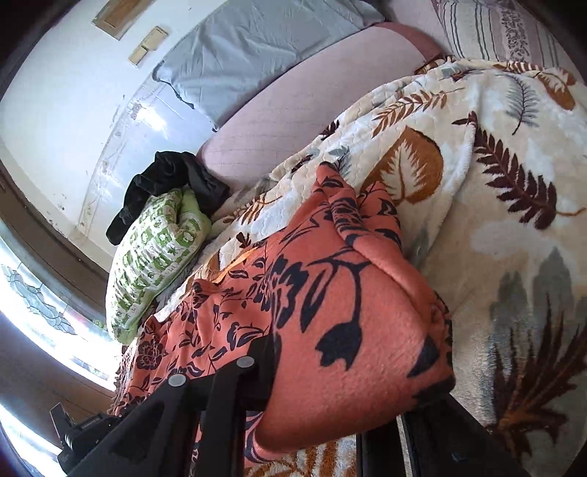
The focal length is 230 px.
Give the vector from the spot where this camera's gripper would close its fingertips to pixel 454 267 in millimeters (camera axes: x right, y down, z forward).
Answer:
(114, -30, 8)

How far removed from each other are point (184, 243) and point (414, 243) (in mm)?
444

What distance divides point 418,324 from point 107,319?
779mm

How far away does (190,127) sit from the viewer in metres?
0.640

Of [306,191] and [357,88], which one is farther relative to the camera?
[357,88]

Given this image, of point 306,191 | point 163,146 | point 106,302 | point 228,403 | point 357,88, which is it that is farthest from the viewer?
point 163,146

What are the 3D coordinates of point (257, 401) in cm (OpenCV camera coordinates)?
(-1.3, 4.7, 6.3)

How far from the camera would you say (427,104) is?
260 millimetres

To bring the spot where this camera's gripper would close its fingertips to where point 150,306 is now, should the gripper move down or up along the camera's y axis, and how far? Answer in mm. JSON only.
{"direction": "down", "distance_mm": 102}

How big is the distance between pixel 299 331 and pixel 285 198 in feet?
1.035

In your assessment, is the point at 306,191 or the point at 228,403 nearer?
the point at 228,403

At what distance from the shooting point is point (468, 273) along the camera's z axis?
12.6 centimetres

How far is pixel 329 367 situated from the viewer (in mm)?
61

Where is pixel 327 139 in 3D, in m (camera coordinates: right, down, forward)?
(0.060, -0.240, 0.406)

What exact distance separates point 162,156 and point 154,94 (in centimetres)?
33.8

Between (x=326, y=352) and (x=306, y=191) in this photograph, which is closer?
(x=326, y=352)

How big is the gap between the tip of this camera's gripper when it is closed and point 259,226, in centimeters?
26.8

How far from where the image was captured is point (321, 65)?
0.385 meters

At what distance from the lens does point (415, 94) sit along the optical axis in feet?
0.991

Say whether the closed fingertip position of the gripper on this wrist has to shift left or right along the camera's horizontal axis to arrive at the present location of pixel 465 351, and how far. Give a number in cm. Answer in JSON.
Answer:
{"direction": "right", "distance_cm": 10.0}

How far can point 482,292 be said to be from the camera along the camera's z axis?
11.1cm

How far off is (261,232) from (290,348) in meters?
0.307

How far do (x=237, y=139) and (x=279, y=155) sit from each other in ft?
0.376

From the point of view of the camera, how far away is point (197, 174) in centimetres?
50.8

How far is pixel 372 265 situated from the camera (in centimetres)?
8.2

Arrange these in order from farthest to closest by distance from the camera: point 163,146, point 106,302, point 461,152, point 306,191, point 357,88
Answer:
point 163,146, point 106,302, point 357,88, point 306,191, point 461,152

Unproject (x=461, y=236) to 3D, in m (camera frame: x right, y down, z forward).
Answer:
(0.131, -0.018, 0.145)
